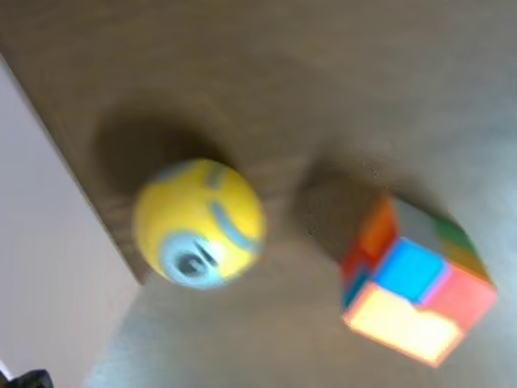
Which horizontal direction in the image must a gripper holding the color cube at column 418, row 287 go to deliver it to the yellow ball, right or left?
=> Left.
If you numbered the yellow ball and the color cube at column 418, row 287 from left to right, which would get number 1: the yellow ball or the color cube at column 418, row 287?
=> The yellow ball.
